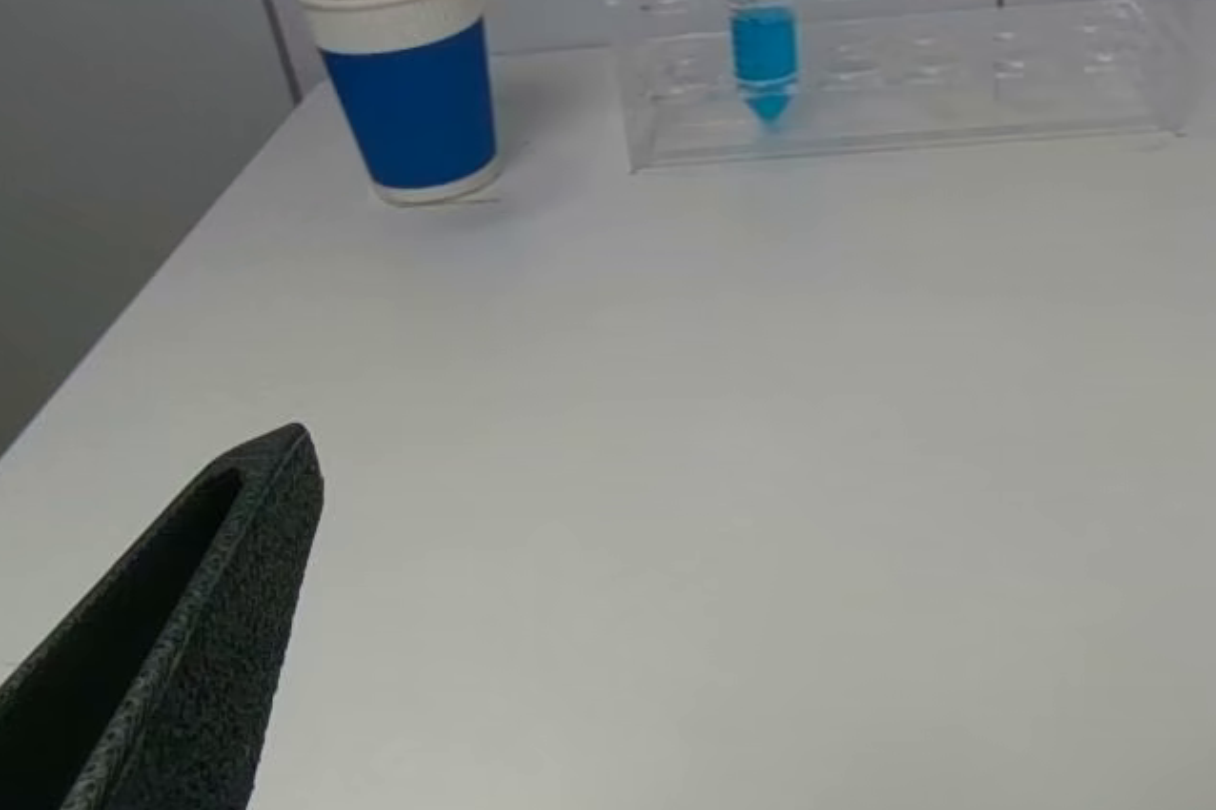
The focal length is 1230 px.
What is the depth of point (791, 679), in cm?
30.2
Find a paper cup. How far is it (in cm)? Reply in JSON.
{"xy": [391, 2], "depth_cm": 49.0}
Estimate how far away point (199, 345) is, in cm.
46.8
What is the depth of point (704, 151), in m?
0.560
